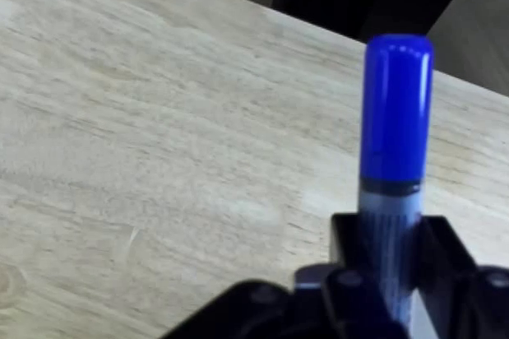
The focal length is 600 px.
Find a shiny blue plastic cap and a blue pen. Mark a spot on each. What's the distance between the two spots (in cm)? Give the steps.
Shiny blue plastic cap: at (400, 53), depth: about 15.3 cm
Blue pen: at (396, 88), depth: about 15.4 cm
Gap in the image plane: about 0.8 cm
Depth gap = 15.4 - 15.3 = 0.1 cm
Total distance = sqrt(gap in the image plane^2 + depth gap^2) = sqrt(0.8^2 + 0.1^2) = 0.8 cm
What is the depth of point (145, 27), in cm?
44.5
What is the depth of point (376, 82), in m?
0.157
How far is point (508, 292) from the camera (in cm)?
12.4
